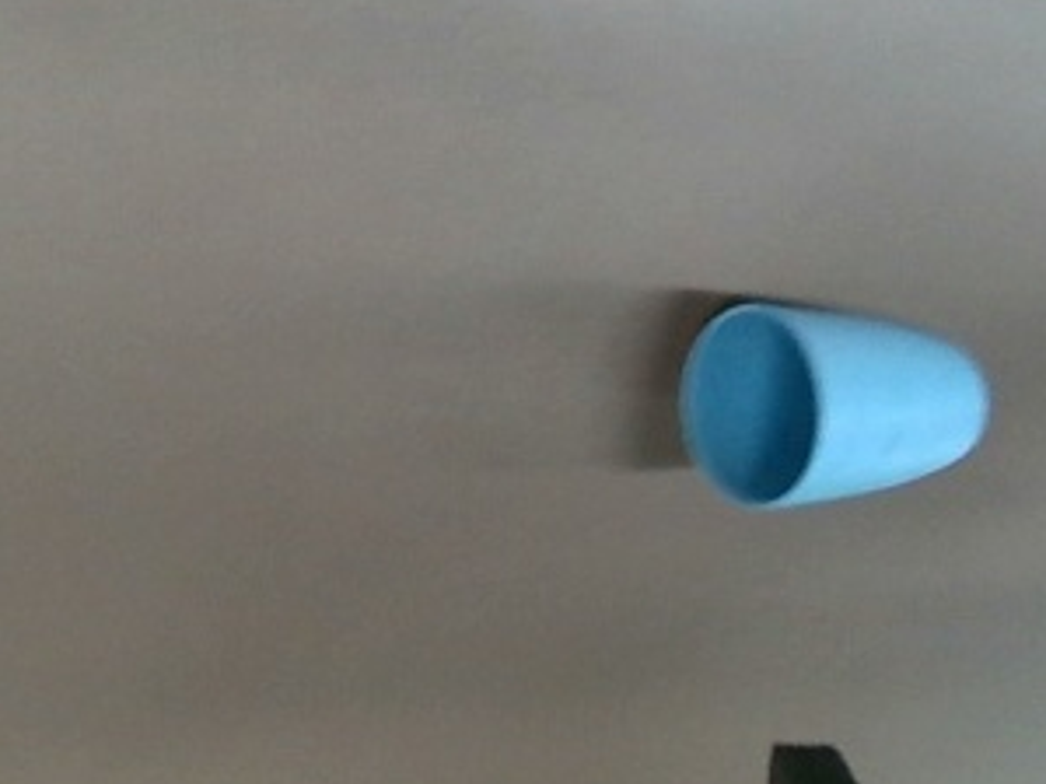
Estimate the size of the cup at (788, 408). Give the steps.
Physical span ≈ 12.3 cm
Edges: (676, 393), (982, 434)
Span in pixels = √((982 − 676)² + (434 − 393)²) = 309 px
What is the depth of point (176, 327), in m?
0.459
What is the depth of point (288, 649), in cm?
51.6
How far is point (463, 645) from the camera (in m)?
0.547
